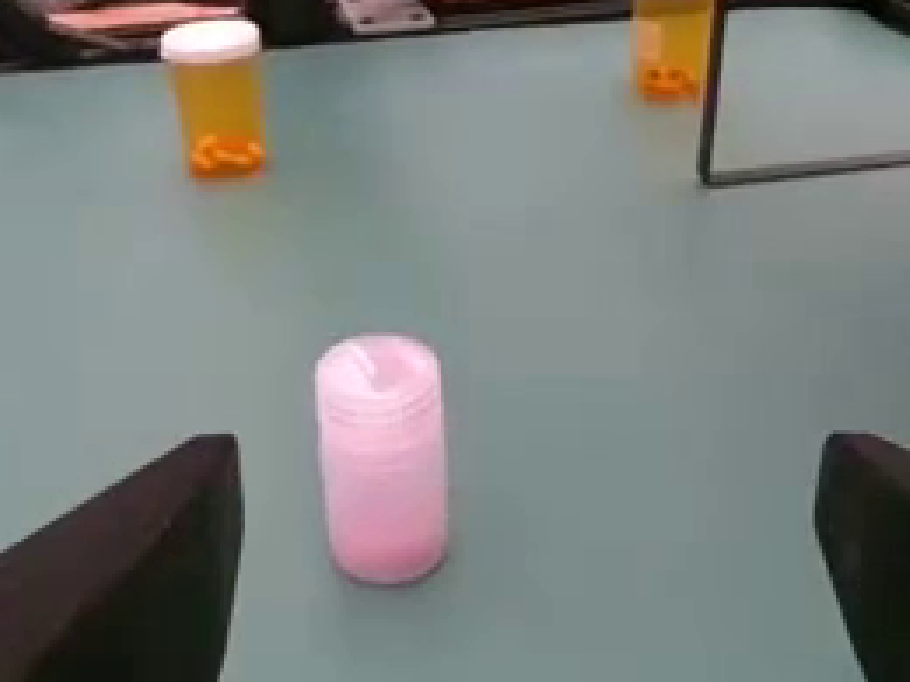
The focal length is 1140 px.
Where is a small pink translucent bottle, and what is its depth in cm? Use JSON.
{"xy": [379, 379], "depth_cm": 28.1}
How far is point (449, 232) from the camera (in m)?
0.482
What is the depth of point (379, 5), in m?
0.688
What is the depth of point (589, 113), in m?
0.590
